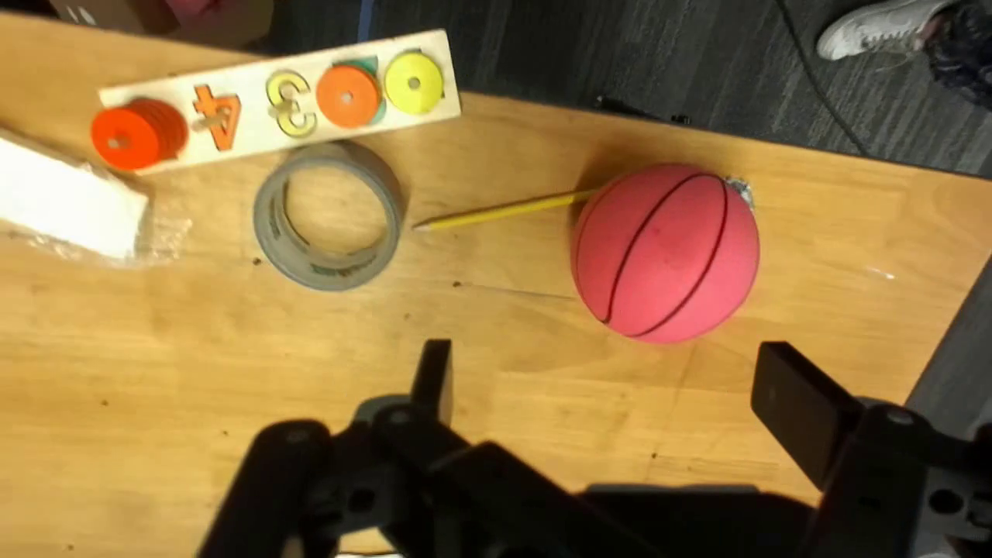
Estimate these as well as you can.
- the yellow disc at pixel (415,82) span across: 1.4 inches
- the orange-red disc at pixel (349,98) physical width: 1.5 inches
- the orange-red disc at pixel (349,98) distance to camera: 13.4 inches
- estimated depth of the yellow disc at pixel (415,82): 13.9 inches
